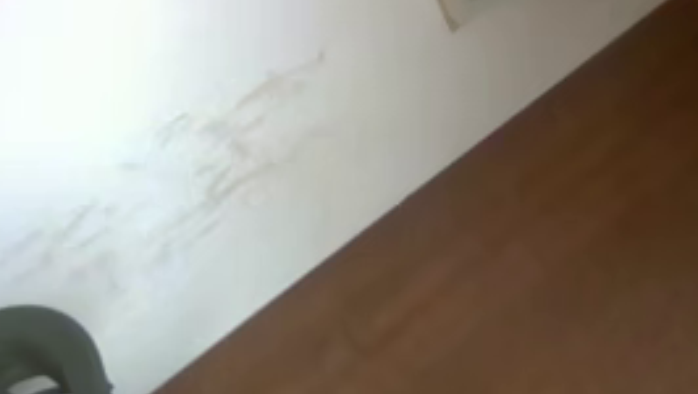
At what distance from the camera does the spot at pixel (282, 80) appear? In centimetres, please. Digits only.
62.5
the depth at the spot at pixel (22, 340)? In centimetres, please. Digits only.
45.6
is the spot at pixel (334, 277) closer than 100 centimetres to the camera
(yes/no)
yes
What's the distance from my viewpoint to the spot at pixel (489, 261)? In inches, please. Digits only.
27.4
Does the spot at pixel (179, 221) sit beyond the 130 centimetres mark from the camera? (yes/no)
no
